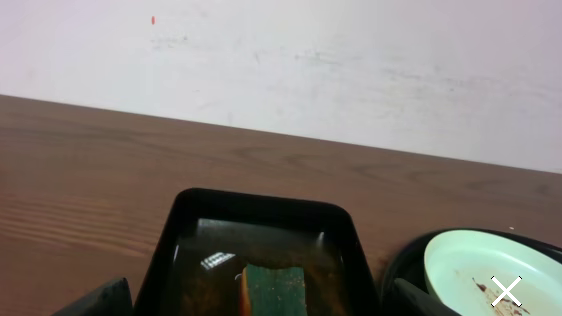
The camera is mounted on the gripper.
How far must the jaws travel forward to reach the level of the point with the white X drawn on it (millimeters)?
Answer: It's 174 mm.
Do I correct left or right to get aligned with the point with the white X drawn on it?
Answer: Pretty sure it's right.
